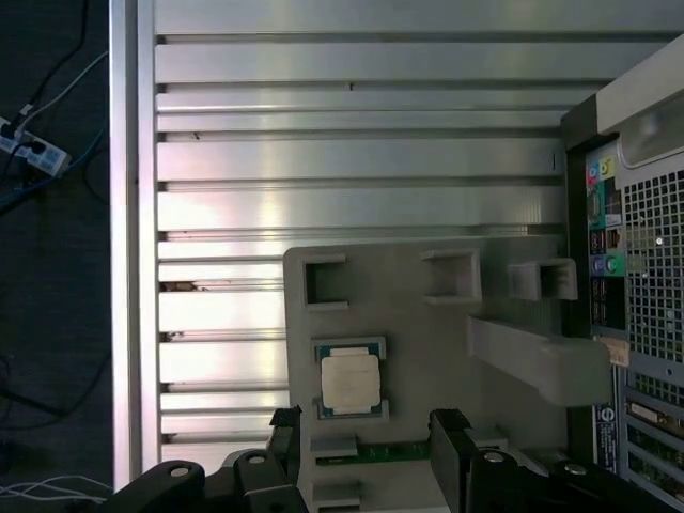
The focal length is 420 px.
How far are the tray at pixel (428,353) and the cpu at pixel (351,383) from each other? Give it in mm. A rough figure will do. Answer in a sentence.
The real-world distance between the tray at pixel (428,353) and the cpu at pixel (351,383) is approximately 65 millimeters.
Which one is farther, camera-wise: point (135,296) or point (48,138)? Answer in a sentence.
Comparing point (135,296) with point (48,138), the object at greater depth is point (48,138).
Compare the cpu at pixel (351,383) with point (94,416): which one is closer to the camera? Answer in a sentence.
Comparing the cpu at pixel (351,383) with point (94,416), the nearer to the camera is the cpu at pixel (351,383).
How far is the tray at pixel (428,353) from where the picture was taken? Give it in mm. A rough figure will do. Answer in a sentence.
Measured from the camera, the tray at pixel (428,353) is 330 millimeters away.
